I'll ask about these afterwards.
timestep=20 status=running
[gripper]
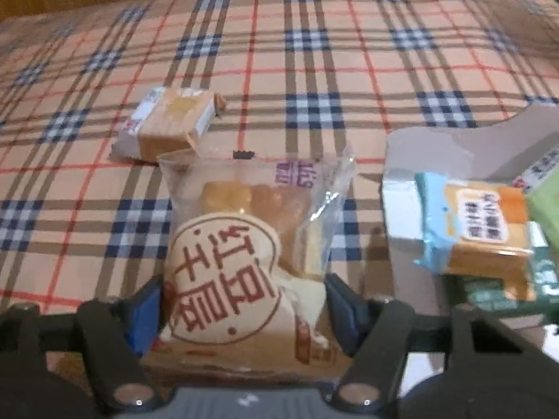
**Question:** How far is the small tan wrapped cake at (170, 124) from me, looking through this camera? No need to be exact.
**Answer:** roughly 23cm

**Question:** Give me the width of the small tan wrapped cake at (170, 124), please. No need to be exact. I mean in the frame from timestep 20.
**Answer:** roughly 6cm

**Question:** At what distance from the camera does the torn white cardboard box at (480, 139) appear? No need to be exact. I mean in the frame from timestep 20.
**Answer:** roughly 19cm

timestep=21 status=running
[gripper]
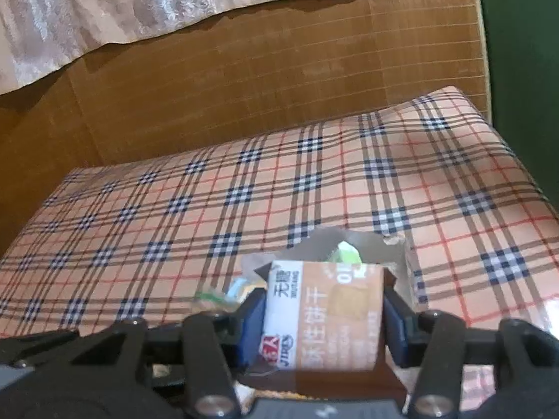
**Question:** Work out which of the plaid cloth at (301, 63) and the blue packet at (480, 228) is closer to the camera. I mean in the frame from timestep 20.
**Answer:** the blue packet

